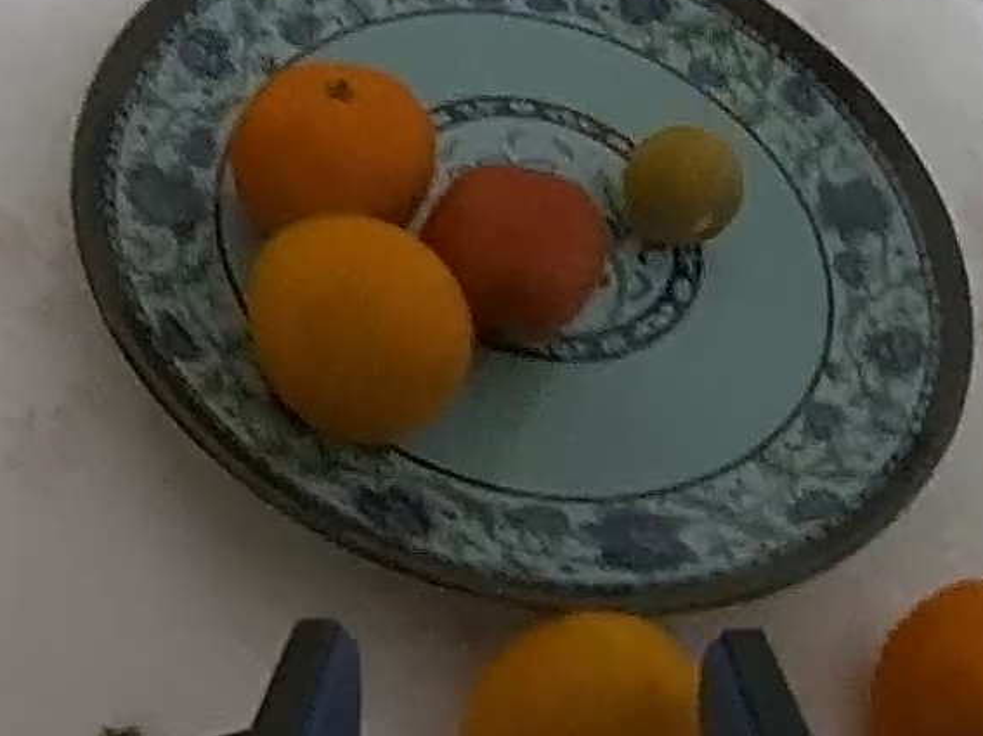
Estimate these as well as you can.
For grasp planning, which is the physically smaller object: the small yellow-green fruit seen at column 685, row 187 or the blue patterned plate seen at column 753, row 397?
small yellow-green fruit

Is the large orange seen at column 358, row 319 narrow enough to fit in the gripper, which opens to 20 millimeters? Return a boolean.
False

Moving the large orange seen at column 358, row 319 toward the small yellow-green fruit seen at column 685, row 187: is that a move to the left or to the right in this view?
right

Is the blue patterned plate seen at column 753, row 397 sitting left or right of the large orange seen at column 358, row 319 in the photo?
right

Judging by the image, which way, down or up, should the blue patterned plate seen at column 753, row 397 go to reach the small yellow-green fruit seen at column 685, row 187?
up

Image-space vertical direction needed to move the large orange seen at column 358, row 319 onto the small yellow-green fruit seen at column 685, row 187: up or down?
up

